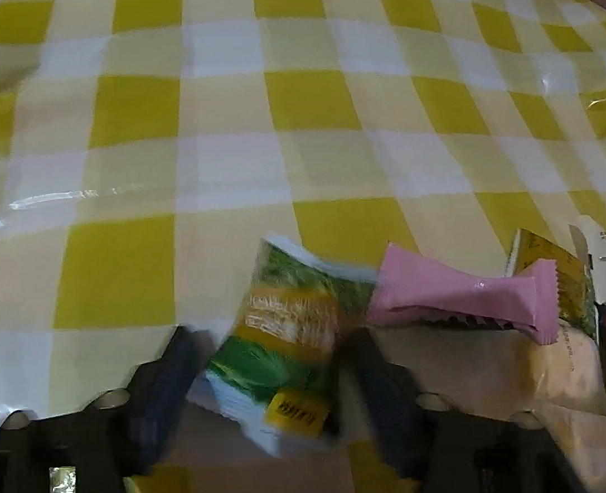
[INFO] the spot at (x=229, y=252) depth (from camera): 0.148 meters
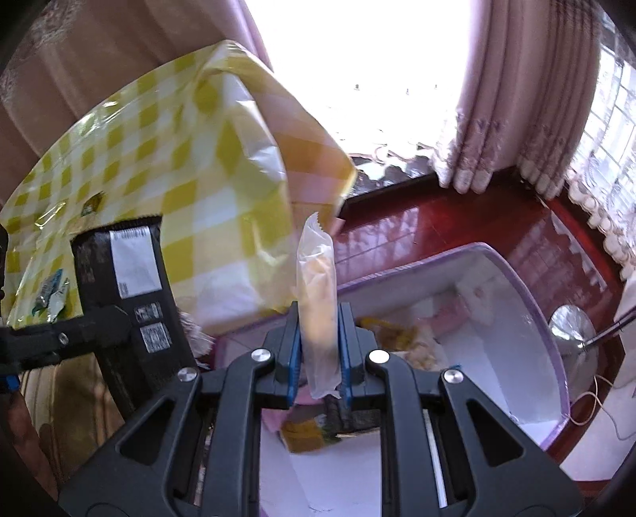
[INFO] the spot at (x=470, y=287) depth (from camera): 0.281 meters
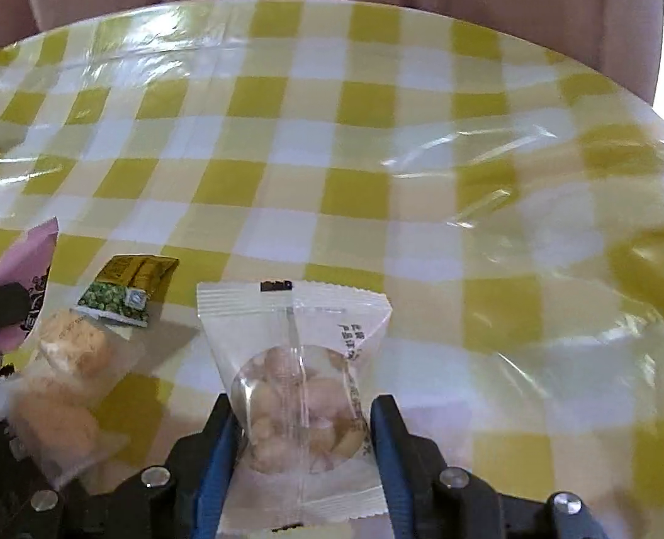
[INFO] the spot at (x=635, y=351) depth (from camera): 0.178 meters
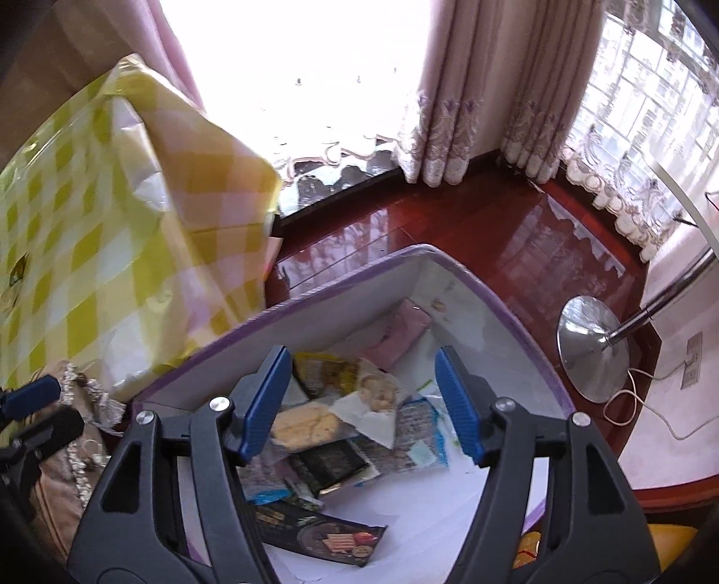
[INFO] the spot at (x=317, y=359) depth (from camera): 0.278 meters
